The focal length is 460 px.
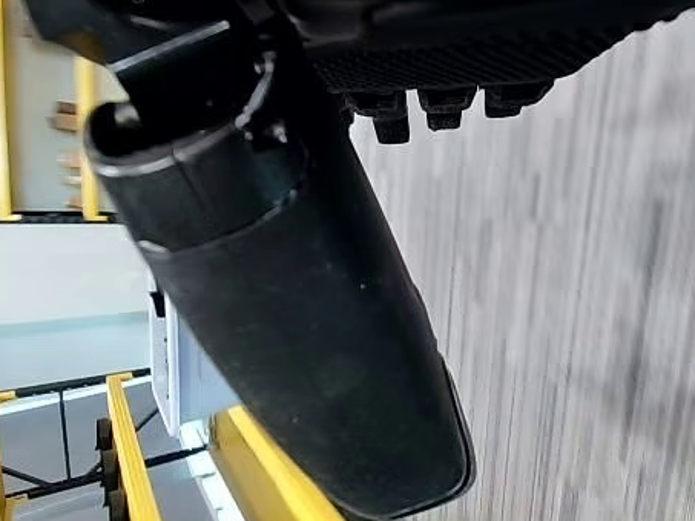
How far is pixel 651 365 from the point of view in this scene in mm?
564

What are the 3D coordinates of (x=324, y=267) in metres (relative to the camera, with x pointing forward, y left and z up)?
(0.061, 0.003, -0.001)

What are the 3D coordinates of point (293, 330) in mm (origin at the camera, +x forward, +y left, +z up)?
(66, 7, -10)

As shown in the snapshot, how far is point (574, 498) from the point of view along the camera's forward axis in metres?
0.676

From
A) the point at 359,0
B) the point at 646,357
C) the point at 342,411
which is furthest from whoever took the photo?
the point at 646,357

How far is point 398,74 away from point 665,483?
69.9 cm

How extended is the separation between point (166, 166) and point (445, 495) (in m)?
0.075

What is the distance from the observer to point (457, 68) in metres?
0.066

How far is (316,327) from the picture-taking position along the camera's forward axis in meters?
0.065

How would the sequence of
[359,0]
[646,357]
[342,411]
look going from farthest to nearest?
1. [646,357]
2. [342,411]
3. [359,0]

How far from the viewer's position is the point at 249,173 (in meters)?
0.055

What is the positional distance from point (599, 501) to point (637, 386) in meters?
0.192

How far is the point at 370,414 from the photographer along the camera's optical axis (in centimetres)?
7.4

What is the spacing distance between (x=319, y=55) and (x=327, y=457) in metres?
0.063

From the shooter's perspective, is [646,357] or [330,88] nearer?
[330,88]

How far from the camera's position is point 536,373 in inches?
28.84

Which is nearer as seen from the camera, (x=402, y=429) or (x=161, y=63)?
(x=161, y=63)

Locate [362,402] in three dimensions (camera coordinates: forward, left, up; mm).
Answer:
(73, -2, -22)

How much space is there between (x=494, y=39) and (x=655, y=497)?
0.716 meters

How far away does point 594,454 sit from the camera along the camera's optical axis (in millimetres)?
641

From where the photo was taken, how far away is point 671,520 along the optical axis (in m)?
0.546

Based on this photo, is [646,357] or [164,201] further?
[646,357]
